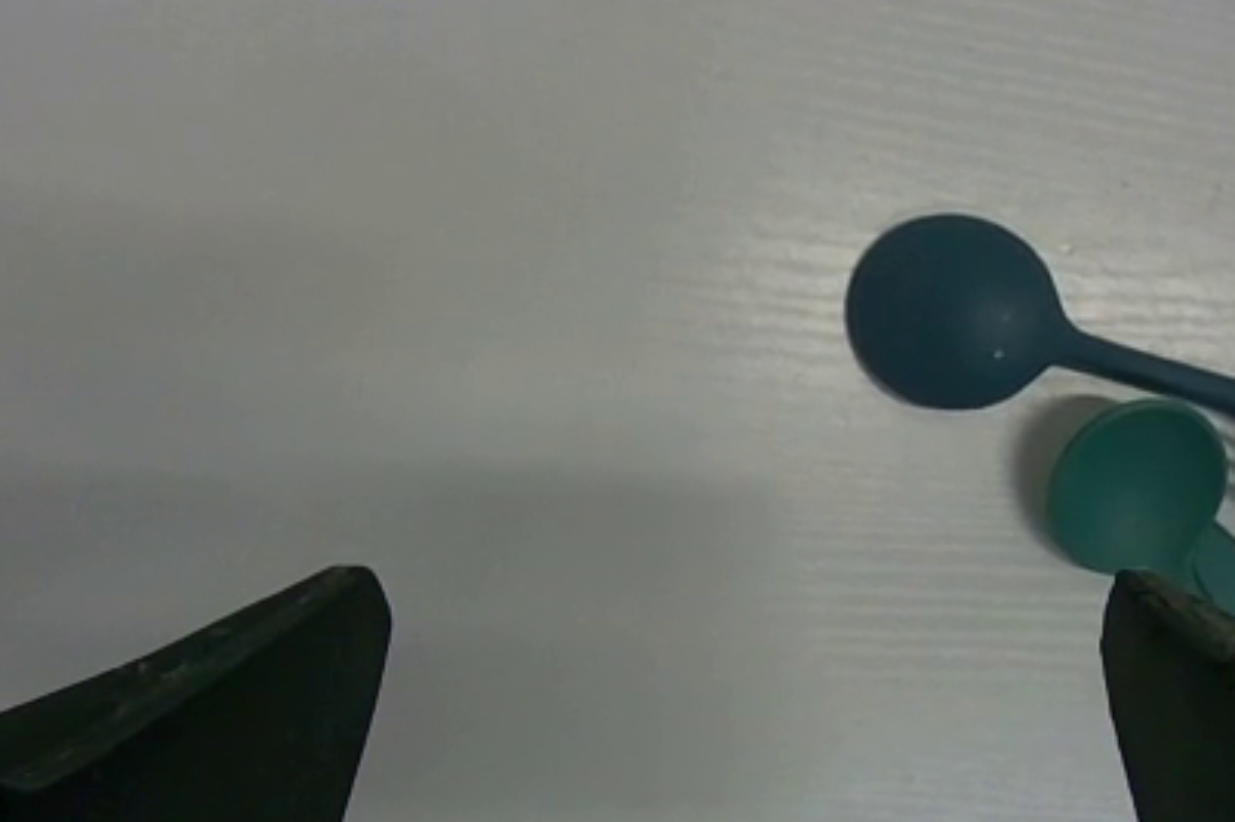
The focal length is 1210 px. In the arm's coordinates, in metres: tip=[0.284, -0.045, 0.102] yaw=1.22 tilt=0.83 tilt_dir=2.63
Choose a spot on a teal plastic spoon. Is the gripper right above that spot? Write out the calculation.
Teal plastic spoon: at (1137, 481)
Spot straight below the gripper: (670, 507)
Offset right in the image ≈ 0.101 m
Offset up in the image ≈ 0.005 m
Image right, in the arm's axes = (cos(yaw), sin(yaw)) = (cos(1.22), sin(1.22)) = (0.344, 0.939)
Image up, in the arm's axes = (-sin(yaw), cos(yaw)) = (-0.939, 0.344)
Move = offset right * image right + offset up * image up = 0.101 * (0.344, 0.939) + 0.005 * (-0.939, 0.344) = (0.030, 0.097) m
New position = tip + move = (0.284, -0.045) + (0.030, 0.097) = (0.314, 0.052) m
Length of the move = sqrt(0.030^2 + 0.097^2) = 0.102 m
Lined up (within 0.02 m)? 0.102 >= 0.02, so no
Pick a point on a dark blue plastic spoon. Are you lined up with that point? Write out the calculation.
Dark blue plastic spoon: at (956, 312)
Spot straight below the gripper: (670, 507)
Offset right in the image ≈ 0.060 m
Offset up in the image ≈ 0.041 m
Image right, in the arm's axes = (cos(yaw), sin(yaw)) = (cos(1.22), sin(1.22)) = (0.344, 0.939)
Image up, in the arm's axes = (-sin(yaw), cos(yaw)) = (-0.939, 0.344)
Move = offset right * image right + offset up * image up = 0.060 * (0.344, 0.939) + 0.041 * (-0.939, 0.344) = (-0.018, 0.070) m
New position = tip + move = (0.284, -0.045) + (-0.018, 0.070) = (0.266, 0.025) m
Length of the move = sqrt((-0.018)^2 + 0.070^2) = 0.072 m
Lined up (within 0.02 m)? 0.072 >= 0.02, so no
